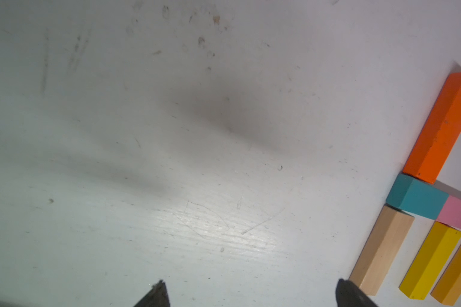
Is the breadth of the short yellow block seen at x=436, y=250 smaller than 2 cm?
No
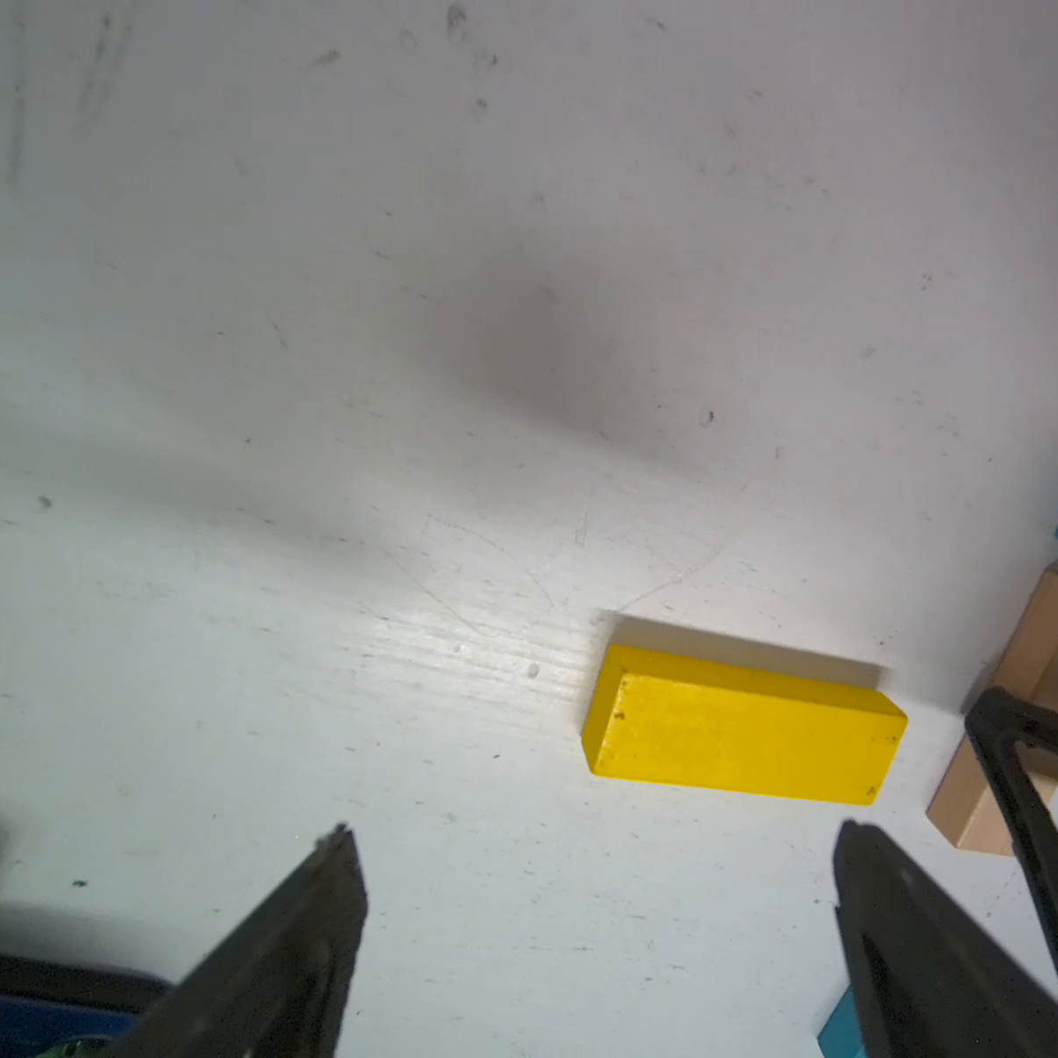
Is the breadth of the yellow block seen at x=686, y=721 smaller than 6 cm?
Yes
